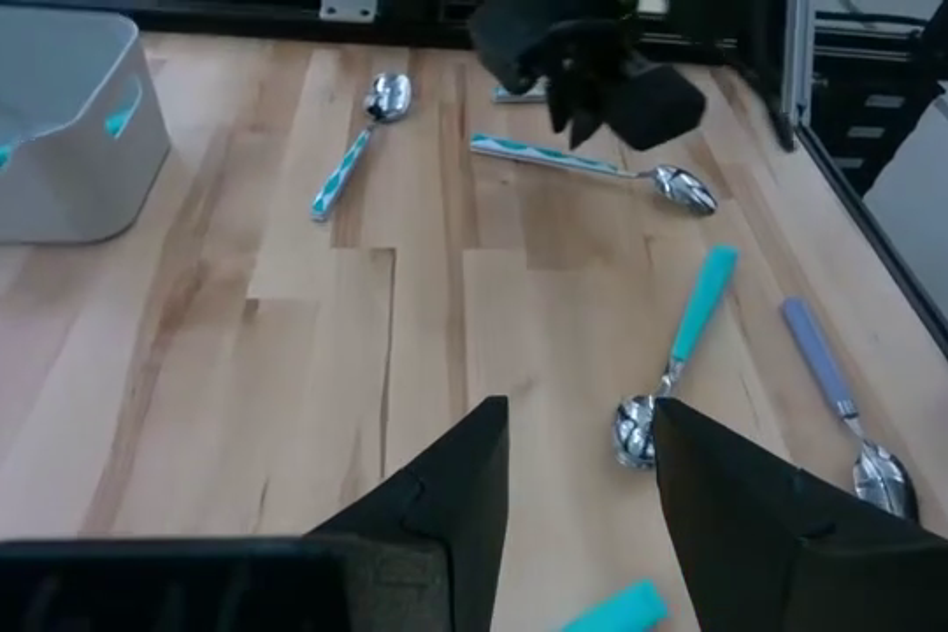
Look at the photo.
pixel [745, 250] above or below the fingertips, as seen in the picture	above
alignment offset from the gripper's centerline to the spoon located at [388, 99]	13.0 cm left; 6.8 cm up
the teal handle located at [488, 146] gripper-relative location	4.6 cm left; 3.2 cm up; 37.9 cm forward
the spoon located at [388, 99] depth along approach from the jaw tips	40.7 cm
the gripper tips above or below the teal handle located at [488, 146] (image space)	below
